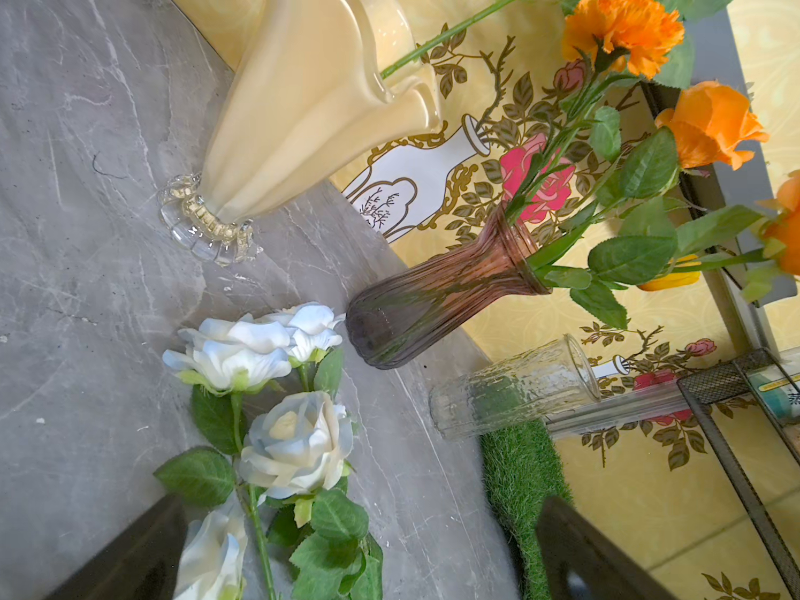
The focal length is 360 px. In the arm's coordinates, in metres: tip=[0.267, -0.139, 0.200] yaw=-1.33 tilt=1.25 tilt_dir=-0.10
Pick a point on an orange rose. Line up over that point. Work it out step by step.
Orange rose: at (711, 121)
Spot straight below the gripper: (113, 560)
Error right in the picture ~ 0.235 m
Error up in the picture ~ 0.273 m
Picture right, in the arm's axes = (cos(yaw), sin(yaw)) = (cos(-1.33), sin(-1.33)) = (0.238, -0.971)
Picture up, in the arm's axes = (-sin(yaw), cos(yaw)) = (0.971, 0.238)
Move = error right * picture right + error up * picture up = 0.235 * (0.238, -0.971) + 0.273 * (0.971, 0.238) = (0.321, -0.163) m
New position = tip + move = (0.267, -0.139) + (0.321, -0.163) = (0.588, -0.302) m
Length of the move = sqrt(0.321**2 + (-0.163)**2) = 0.360 m
Lined up before moving (within 0.02 m)? 0.360 >= 0.02, so no
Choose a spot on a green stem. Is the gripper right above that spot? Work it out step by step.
Green stem: at (251, 507)
Spot straight below the gripper: (113, 560)
Error right in the picture ~ 0.078 m
Error up in the picture ~ 0.034 m
Picture right, in the arm's axes = (cos(yaw), sin(yaw)) = (cos(-1.33), sin(-1.33)) = (0.238, -0.971)
Picture up, in the arm's axes = (-sin(yaw), cos(yaw)) = (0.971, 0.238)
Move = error right * picture right + error up * picture up = 0.078 * (0.238, -0.971) + 0.034 * (0.971, 0.238) = (0.052, -0.068) m
New position = tip + move = (0.267, -0.139) + (0.052, -0.068) = (0.319, -0.207) m
Length of the move = sqrt(0.052**2 + (-0.068)**2) = 0.086 m
Lined up (within 0.02 m)? 0.086 >= 0.02, so no
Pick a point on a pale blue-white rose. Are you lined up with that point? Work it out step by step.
Pale blue-white rose: at (297, 447)
Spot straight below the gripper: (113, 560)
Error right in the picture ~ 0.063 m
Error up in the picture ~ 0.056 m
Picture right, in the arm's axes = (cos(yaw), sin(yaw)) = (cos(-1.33), sin(-1.33)) = (0.238, -0.971)
Picture up, in the arm's axes = (-sin(yaw), cos(yaw)) = (0.971, 0.238)
Move = error right * picture right + error up * picture up = 0.063 * (0.238, -0.971) + 0.056 * (0.971, 0.238) = (0.069, -0.048) m
New position = tip + move = (0.267, -0.139) + (0.069, -0.048) = (0.336, -0.187) m
Length of the move = sqrt(0.069**2 + (-0.048)**2) = 0.084 m
Lined up (within 0.02 m)? 0.084 >= 0.02, so no
